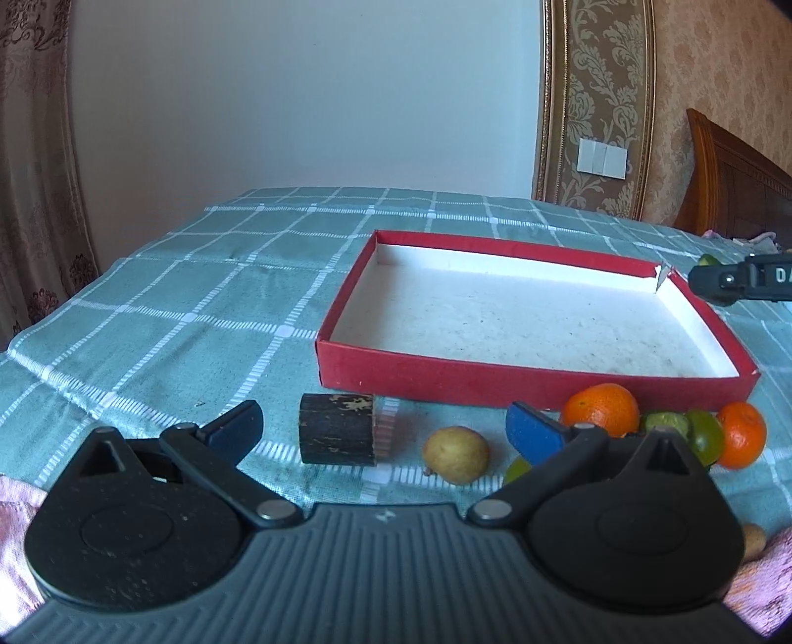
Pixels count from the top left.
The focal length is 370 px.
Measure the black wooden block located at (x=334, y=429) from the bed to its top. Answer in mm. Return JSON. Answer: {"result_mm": 33}
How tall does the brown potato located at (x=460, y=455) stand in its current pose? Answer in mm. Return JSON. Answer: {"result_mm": 25}
